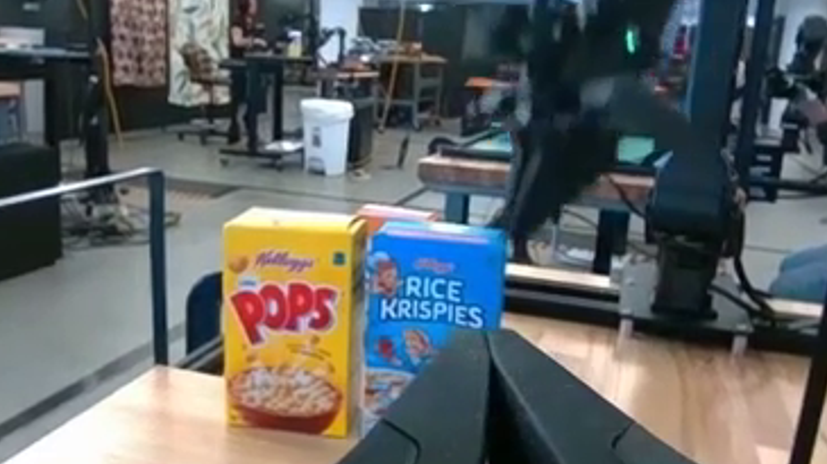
remaining fingertip advance to the blue cereal box located at 436,261 = 0.258 meters
the yellow cereal box located at 291,250 offset left or right of the jaws = Left by 0.082 meters
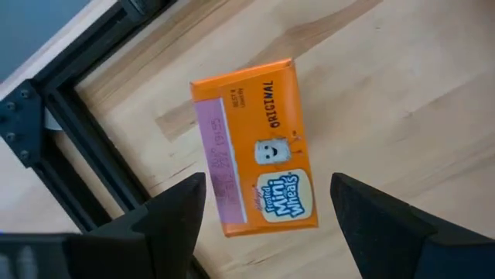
remaining fingertip advance to the orange box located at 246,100 = 0.007 meters
the orange box offset left or right of the jaws = Left by 0.011 meters
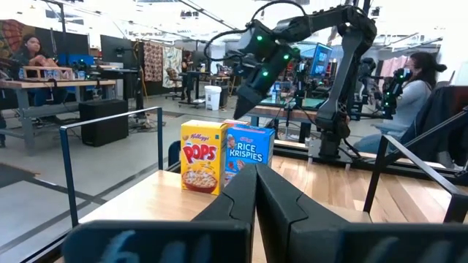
remaining fingertip advance to the yellow cereal box located at 203,134 = 0.271 meters
the yellow cereal box located at 203,134 offset left or right of the jaws = Left by 0.064 meters
